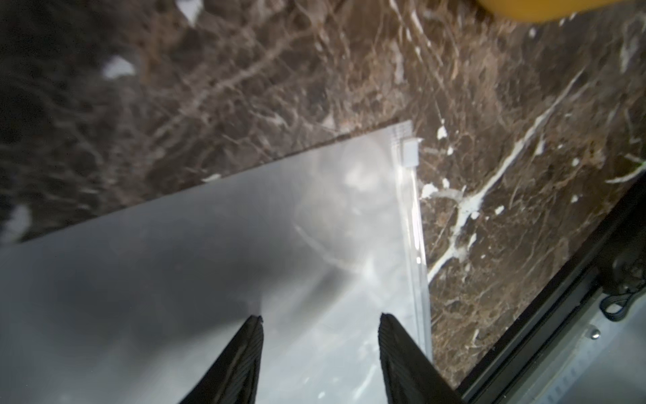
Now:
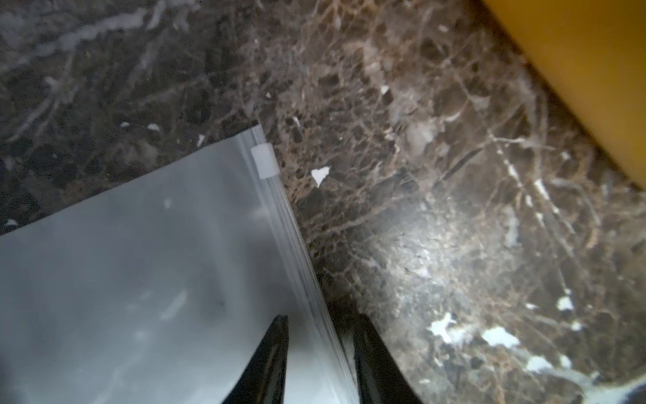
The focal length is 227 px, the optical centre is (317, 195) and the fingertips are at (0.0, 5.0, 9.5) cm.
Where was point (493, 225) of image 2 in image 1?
[383, 63]
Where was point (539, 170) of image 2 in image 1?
[413, 1]
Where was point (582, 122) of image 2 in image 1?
out of view
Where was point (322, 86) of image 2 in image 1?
out of view
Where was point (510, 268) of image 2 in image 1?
[401, 106]
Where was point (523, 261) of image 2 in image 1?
[410, 97]
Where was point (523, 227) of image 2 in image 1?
[406, 63]
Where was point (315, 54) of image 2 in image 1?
out of view
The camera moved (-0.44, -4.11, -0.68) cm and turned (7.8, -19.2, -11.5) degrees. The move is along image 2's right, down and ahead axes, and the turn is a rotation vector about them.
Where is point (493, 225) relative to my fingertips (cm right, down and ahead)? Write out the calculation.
In image 1: (383, 63)
Lens distortion: small, but non-square pixels can throw off triangulation
Estimated depth ≈ 9.1 cm
Right of the camera = (x − centre x) × depth ÷ focal length = (493 − 317) × 9.1 ÷ 227 = 7.1 cm
Down from the camera = (y − centre y) × depth ÷ focal length = (225 − 195) × 9.1 ÷ 227 = 1.2 cm
Offset = (right, down, depth) − fingertips = (7.1, 1.2, 9.1) − (0.0, 5.0, 9.5) = (7.1, -3.8, -0.4) cm
Between the fingers? no
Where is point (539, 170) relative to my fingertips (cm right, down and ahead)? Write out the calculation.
In image 1: (413, 1)
Lens distortion: small
Corrected for the turn = (413, 1) rotated by (-7.8, 19.2, 11.5) degrees = (547, 42)
Shift in y = 42 − 170 = -128 px
Pixels from centre = 42 − 195 = -153 px
Depth = (focal length × move down − pixels from centre × move ahead) ÷ shift = (227 × (-4.11) − (-153) × (-0.68)) ÷ (-128) = (-932.97 − 104.04) ÷ (-128) = -1037.01 ÷ (-128) = 8.1 cm
Right of the camera = (x − centre x) × depth ÷ focal length = (539 − 317) × 8.1 ÷ 227 = 7.9 cm
Down from the camera = (y − centre y) × depth ÷ focal length = (170 − 195) × 8.1 ÷ 227 = -0.9 cm
Offset = (right, down, depth) − fingertips = (7.9, -0.9, 8.1) − (0.0, 5.0, 9.5) = (7.9, -5.9, -1.4) cm
Between the fingers? no
